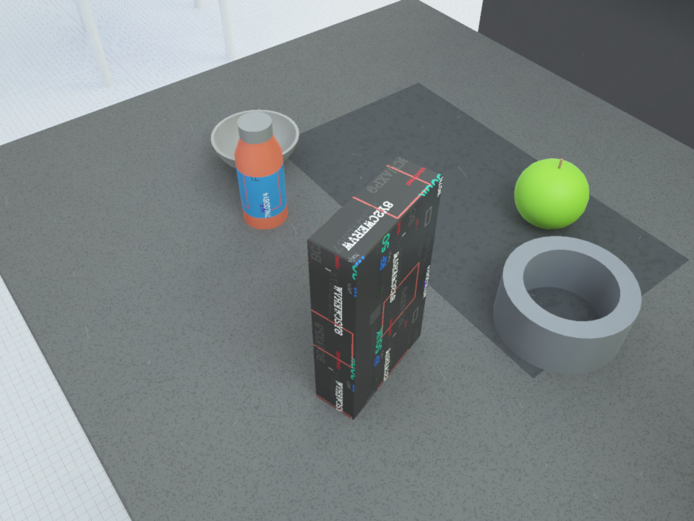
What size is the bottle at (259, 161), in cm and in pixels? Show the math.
True size ~ 11.4 cm
Edge pixels: (252, 112), (269, 228)
Size in the image = sqrt((269 - 252)**2 + (228 - 112)**2) = 117 px
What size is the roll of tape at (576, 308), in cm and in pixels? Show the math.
True size ~ 10.2 cm
Edge pixels: (500, 283), (631, 327)
Size in the image = sqrt((631 - 500)**2 + (327 - 283)**2) = 138 px
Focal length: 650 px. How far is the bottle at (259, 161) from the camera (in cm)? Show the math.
Distance from the camera = focal length * true size / size in the image = 650 * 11.4 / 117 = 63.3 cm
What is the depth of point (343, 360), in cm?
43.8
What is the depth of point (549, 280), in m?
0.572
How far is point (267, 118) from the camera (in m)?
0.566
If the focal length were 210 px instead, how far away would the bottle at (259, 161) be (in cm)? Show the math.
Distance from the camera = focal length * true size / size in the image = 210 * 11.4 / 117 = 20.5 cm
